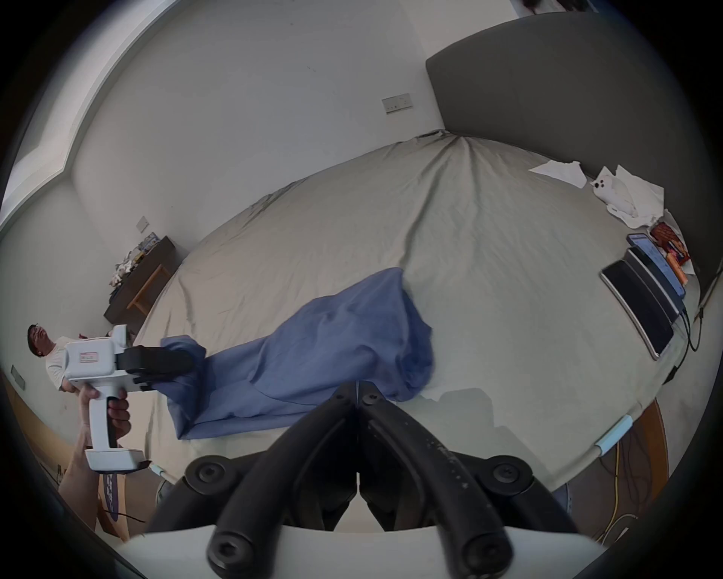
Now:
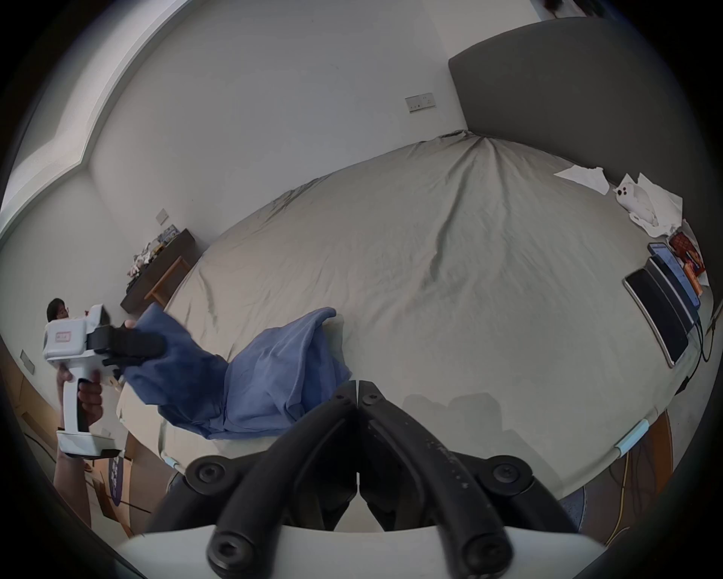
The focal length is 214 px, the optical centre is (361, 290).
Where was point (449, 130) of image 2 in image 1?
[426, 130]
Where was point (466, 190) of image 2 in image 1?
[438, 189]
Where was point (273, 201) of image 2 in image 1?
[251, 205]
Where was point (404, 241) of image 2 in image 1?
[373, 243]
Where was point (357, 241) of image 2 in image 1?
[329, 244]
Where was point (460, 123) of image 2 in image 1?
[437, 123]
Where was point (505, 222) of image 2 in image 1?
[475, 220]
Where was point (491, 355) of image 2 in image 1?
[458, 355]
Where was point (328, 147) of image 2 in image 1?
[305, 150]
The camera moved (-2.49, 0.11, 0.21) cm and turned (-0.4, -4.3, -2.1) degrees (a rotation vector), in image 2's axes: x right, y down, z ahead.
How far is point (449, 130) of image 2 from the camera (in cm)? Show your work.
Same point in image 1: (426, 130)
Lens distortion: too large to triangulate
Estimated depth ≈ 103.2 cm
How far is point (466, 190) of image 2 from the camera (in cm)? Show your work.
Same point in image 1: (438, 189)
Lens distortion: too large to triangulate
Estimated depth ≈ 45.2 cm
